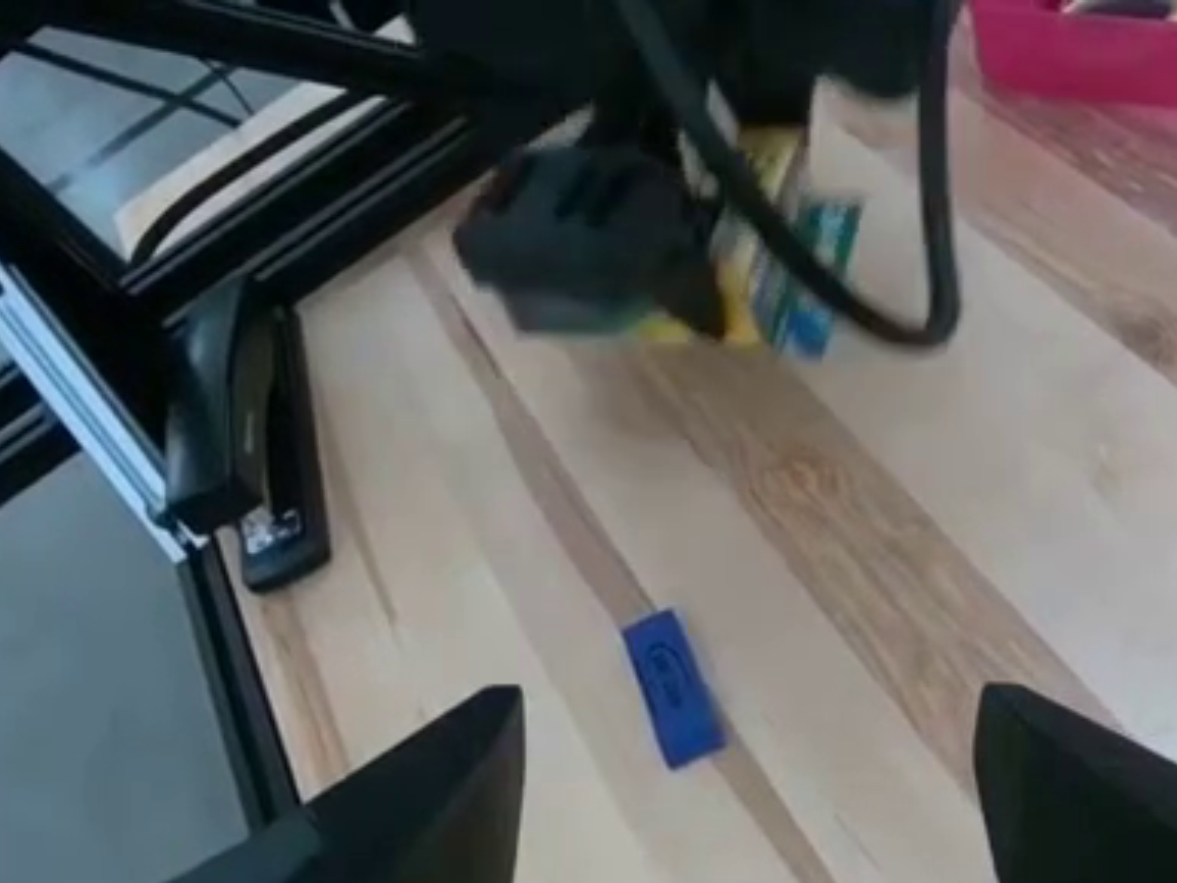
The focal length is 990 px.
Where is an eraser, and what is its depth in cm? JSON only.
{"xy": [671, 688], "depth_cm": 31.5}
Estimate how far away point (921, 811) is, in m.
0.28
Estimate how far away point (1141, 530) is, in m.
0.30
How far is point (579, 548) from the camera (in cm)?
36.0
